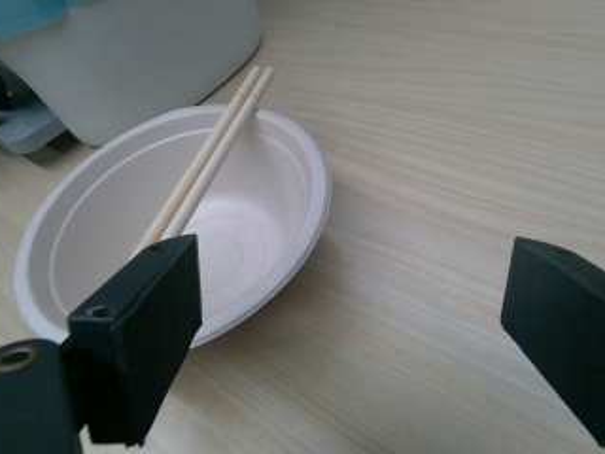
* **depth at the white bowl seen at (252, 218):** 8.4 in.
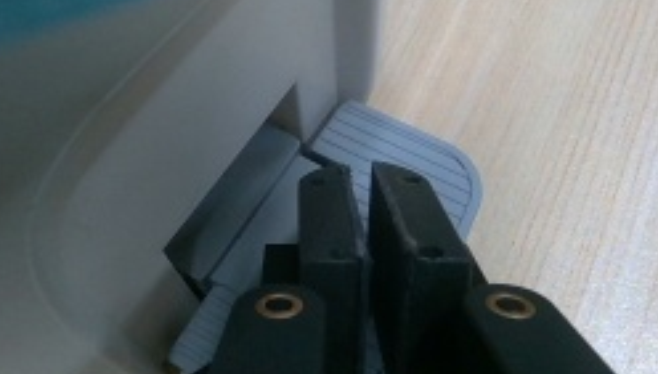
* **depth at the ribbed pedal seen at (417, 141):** 5.1 in.
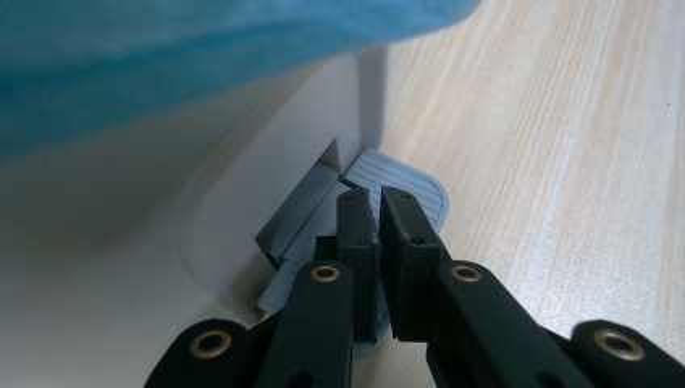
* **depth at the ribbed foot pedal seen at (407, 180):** 5.0 in.
